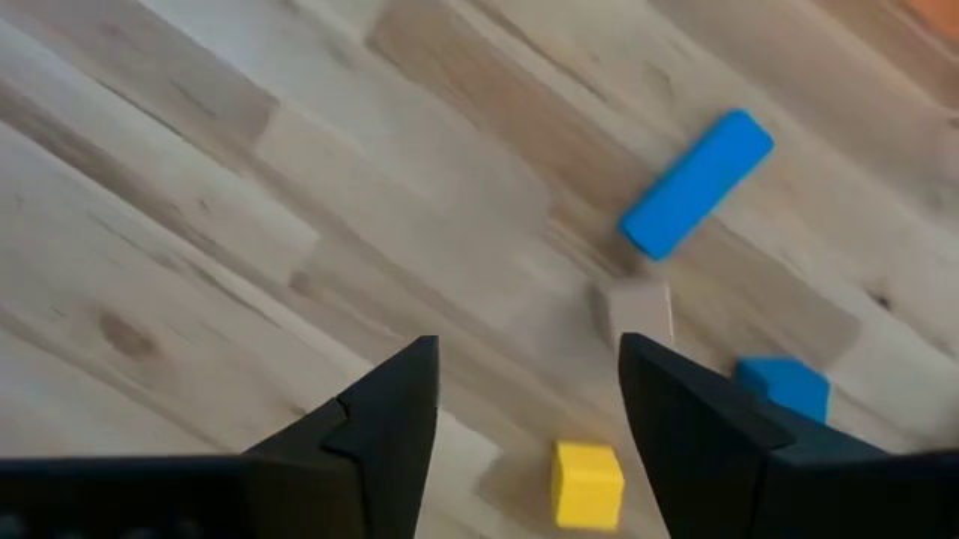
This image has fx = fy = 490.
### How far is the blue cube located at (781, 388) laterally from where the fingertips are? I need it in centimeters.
12.6 cm to the right.

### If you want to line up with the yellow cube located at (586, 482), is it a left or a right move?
Right.

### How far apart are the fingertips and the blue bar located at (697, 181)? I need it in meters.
Around 0.156 m.

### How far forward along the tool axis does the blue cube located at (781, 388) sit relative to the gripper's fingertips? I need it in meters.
Around 0.096 m.

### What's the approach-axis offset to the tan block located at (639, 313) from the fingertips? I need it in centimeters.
Around 10.5 cm.

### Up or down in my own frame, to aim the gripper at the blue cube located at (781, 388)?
Down.

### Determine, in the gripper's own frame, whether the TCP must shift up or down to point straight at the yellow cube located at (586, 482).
Down.

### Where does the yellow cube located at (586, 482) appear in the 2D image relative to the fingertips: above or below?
Below.

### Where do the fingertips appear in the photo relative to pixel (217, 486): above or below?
Above.

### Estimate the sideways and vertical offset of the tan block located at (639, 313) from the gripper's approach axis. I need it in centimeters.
5.8 cm to the right; 4.1 cm down.

